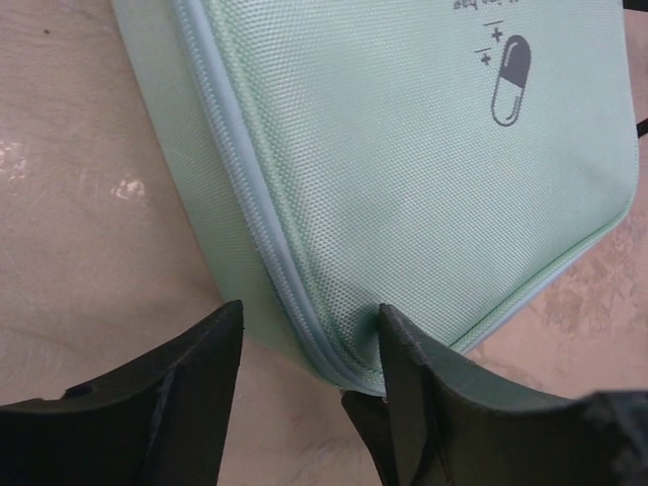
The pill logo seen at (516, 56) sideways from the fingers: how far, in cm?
9.2 cm to the right

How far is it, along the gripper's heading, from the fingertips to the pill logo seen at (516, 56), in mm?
99 mm

